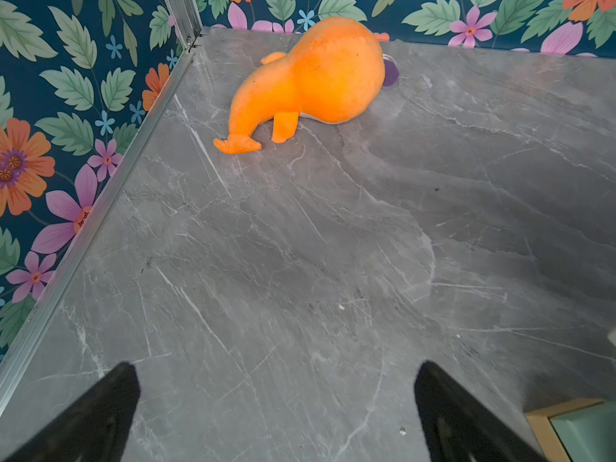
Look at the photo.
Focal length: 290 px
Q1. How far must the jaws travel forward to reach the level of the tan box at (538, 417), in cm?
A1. 7.1 cm

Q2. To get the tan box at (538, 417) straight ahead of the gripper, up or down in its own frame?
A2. Down

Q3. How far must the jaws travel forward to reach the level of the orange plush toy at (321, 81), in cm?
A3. 29.2 cm

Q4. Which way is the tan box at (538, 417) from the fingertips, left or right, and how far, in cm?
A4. Right 20.3 cm

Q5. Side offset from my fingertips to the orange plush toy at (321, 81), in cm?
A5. Right 4.6 cm

